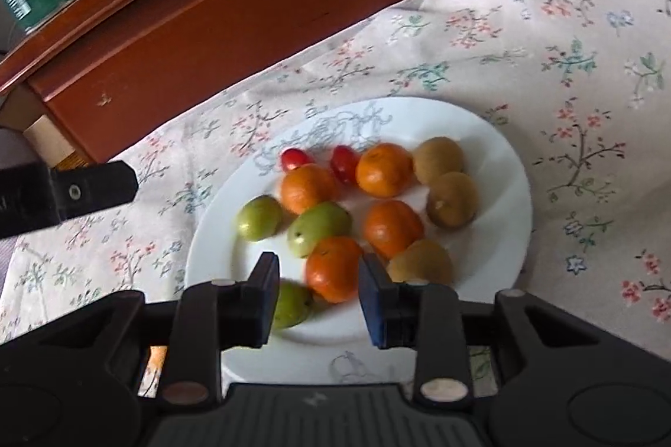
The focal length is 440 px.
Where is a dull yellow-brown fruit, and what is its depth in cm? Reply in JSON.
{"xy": [453, 193], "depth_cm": 20.8}
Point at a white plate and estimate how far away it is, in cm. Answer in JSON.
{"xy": [331, 347], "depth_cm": 19.5}
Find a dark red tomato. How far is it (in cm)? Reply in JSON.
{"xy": [344, 161], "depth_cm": 26.6}
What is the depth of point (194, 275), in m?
0.259
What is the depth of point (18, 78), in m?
0.353
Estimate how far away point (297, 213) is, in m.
0.258
